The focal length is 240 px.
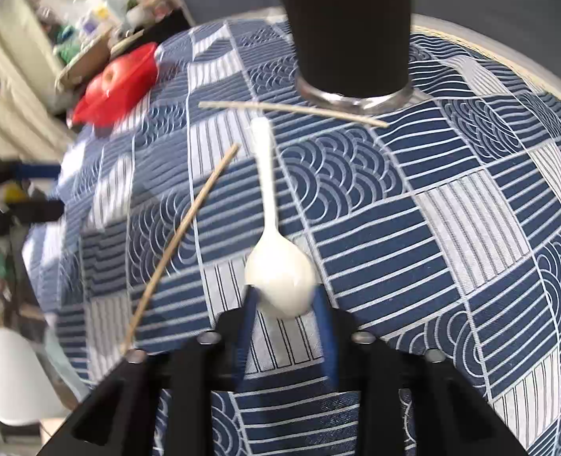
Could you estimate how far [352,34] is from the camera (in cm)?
12.1

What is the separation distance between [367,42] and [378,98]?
0.053 meters

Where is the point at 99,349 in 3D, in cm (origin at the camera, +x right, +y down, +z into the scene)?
(-16.0, 10.6, 15.1)

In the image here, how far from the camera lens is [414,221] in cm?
13.5

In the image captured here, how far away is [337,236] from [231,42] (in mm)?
361

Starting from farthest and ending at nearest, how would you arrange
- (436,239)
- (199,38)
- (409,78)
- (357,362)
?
(199,38), (409,78), (436,239), (357,362)

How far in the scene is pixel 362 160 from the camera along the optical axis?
160 mm

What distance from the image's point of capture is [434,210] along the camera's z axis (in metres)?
0.134

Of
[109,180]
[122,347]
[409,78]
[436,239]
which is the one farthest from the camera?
[109,180]

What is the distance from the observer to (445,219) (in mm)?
129

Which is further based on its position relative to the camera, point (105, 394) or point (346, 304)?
point (346, 304)

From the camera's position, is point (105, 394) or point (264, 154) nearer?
point (105, 394)

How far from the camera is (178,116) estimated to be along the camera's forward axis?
239 mm

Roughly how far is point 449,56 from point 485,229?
24.2 cm

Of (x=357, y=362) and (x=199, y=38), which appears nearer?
(x=357, y=362)

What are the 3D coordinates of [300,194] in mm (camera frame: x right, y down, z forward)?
(13, -22, 161)

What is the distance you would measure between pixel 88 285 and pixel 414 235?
280 mm

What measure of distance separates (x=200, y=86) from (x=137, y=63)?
0.127 m

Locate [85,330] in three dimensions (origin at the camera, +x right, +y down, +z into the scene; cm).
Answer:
(-18.6, 9.7, 16.2)

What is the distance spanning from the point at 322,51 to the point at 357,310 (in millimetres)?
177

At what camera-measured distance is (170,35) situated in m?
0.420

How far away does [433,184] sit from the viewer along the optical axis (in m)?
0.141

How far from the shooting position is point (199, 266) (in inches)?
6.22
